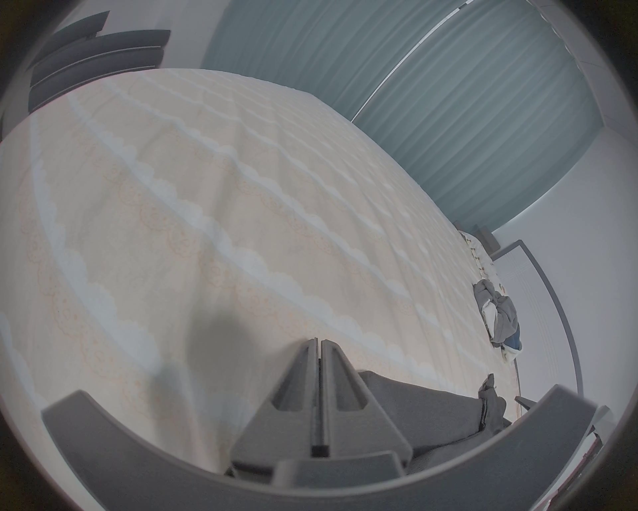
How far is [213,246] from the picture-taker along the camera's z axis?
0.097 metres

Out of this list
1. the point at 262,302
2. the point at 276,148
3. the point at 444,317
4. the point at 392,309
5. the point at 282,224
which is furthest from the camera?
the point at 444,317

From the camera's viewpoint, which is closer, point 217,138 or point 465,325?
point 217,138

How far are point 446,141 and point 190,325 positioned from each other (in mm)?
1693

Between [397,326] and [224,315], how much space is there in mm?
152

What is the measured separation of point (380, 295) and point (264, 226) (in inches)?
4.94

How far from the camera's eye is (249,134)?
18.7 cm

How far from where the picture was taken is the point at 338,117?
0.709 m

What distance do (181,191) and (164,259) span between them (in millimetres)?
56

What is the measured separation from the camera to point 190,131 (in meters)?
0.133

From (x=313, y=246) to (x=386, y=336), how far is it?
0.104 meters

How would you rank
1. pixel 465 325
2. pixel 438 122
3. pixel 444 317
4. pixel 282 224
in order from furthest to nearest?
1. pixel 438 122
2. pixel 465 325
3. pixel 444 317
4. pixel 282 224

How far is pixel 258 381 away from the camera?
74mm

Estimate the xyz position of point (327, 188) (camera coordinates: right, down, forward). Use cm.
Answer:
(1.2, -8.8, 21.6)

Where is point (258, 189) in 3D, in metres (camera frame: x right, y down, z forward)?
(-0.054, -0.060, 0.145)

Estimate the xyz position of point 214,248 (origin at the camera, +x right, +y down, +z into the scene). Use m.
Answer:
(-0.064, -0.004, 0.097)

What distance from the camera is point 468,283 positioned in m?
0.469

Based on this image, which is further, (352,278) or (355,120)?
(355,120)

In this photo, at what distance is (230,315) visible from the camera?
0.277 feet

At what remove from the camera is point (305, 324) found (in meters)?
0.106

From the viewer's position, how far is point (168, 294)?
7.0 centimetres

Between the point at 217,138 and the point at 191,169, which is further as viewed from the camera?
the point at 217,138

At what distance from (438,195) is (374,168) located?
1.308 m
